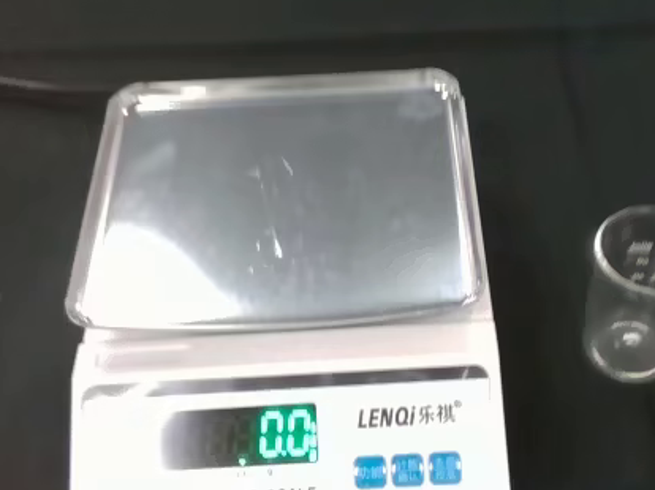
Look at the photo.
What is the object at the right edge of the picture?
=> A clear glass beaker
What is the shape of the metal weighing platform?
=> A rectangle with rounded corners
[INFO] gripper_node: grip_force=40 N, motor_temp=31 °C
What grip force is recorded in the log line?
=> 40 N
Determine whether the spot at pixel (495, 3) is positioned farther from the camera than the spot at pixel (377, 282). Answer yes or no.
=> Yes
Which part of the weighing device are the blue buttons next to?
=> The blue buttons are next to the digital display.
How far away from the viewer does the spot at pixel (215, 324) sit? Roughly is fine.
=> 0.43 metres
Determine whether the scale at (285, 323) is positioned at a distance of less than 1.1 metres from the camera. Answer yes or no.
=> Yes
